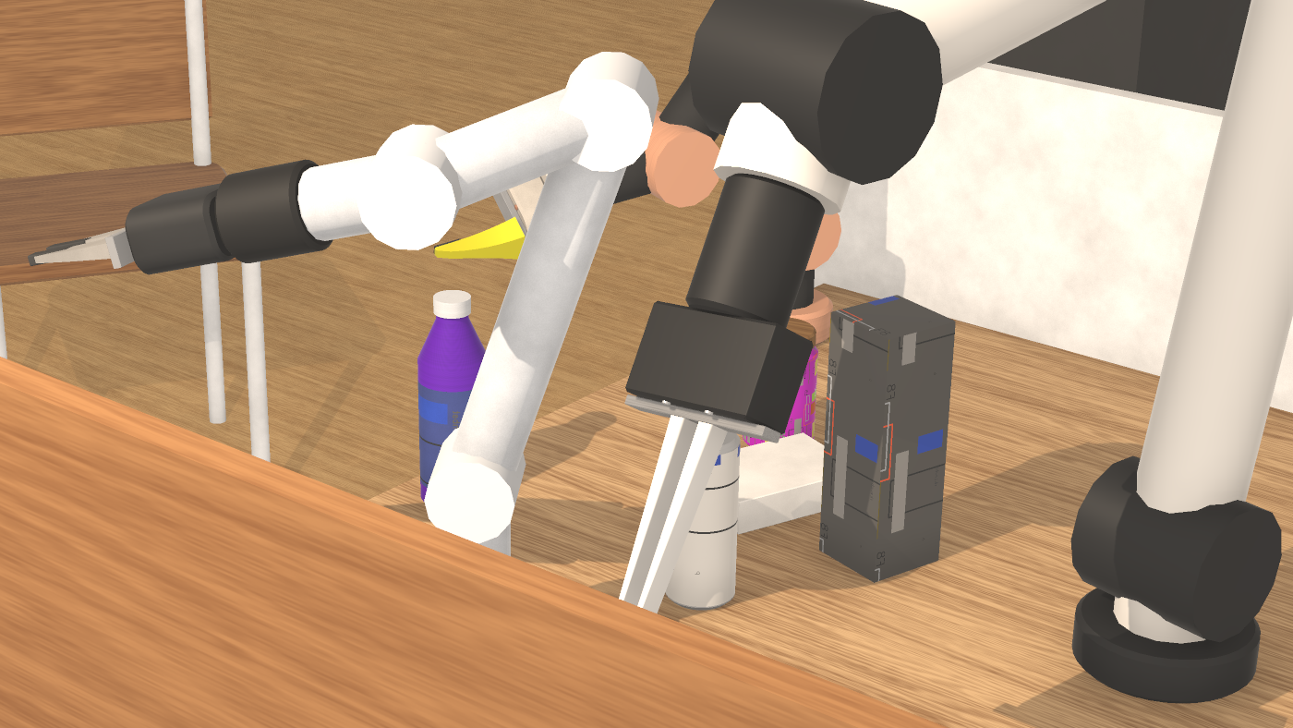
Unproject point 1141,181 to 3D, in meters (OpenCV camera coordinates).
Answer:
(0.452, -0.167, 2.144)

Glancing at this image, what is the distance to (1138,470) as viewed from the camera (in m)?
1.66

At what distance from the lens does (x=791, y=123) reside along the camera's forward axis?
131.0 centimetres

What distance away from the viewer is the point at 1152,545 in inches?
63.83

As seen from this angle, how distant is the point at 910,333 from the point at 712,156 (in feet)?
1.36

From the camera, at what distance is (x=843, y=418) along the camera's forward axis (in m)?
1.79

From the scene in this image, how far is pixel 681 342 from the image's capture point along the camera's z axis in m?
1.34

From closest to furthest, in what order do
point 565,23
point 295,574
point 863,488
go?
1. point 295,574
2. point 863,488
3. point 565,23

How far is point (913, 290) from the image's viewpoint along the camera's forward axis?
233.8 centimetres

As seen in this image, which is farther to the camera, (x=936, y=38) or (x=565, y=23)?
(x=565, y=23)

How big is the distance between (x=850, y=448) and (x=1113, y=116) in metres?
0.53

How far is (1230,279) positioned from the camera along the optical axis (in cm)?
158.1

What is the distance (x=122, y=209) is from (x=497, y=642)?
2824 millimetres

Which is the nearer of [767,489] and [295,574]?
[295,574]

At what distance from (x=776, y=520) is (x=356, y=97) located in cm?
412.0

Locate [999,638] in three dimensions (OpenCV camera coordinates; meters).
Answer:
(0.259, 0.202, 1.725)

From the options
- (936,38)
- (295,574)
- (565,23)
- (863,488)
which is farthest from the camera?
(565,23)

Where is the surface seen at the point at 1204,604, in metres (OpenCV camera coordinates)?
(0.383, 0.165, 1.610)

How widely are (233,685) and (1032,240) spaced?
4.398 ft

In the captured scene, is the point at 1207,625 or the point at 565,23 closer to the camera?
the point at 1207,625

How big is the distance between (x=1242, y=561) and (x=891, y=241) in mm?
776

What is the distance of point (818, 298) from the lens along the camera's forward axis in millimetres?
2266

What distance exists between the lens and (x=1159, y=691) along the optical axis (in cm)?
163.8
